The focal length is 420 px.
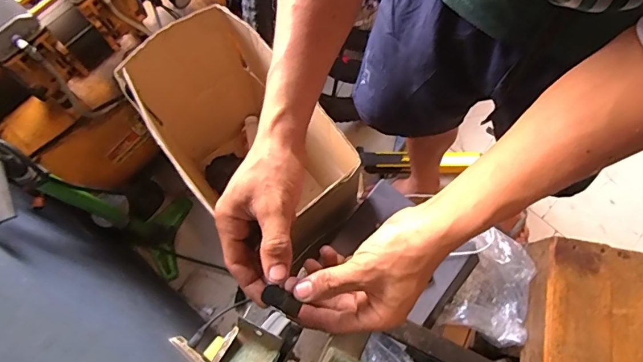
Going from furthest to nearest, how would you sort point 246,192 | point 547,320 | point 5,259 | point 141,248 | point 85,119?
point 141,248 > point 85,119 > point 547,320 > point 5,259 > point 246,192

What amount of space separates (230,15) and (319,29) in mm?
527

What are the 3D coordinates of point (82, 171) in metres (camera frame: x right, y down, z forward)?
(-0.567, -0.024, 1.001)

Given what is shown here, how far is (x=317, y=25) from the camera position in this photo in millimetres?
385

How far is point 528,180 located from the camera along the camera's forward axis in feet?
1.085

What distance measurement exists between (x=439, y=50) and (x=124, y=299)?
71.2 centimetres

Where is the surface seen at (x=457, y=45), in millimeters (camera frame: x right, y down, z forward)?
(180, -179, 561)

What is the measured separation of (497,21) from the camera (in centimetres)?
48.4

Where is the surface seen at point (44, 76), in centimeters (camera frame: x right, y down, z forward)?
(-55.1, -20.8, 84.2)

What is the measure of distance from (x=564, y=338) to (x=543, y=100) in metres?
0.571

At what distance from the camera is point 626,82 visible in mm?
318

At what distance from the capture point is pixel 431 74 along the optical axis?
618mm

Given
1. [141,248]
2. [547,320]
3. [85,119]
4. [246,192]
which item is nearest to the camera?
[246,192]

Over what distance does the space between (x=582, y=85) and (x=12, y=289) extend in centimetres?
64.1

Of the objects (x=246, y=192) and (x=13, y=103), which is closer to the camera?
(x=246, y=192)

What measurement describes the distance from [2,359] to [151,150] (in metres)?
0.795

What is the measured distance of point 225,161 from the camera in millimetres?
1280

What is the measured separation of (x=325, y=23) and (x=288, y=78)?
63 millimetres

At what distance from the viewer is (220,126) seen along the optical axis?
1226mm

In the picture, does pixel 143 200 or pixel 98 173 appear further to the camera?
pixel 143 200

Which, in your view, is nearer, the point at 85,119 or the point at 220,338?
the point at 220,338

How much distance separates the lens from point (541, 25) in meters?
0.450

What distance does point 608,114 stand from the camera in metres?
0.317
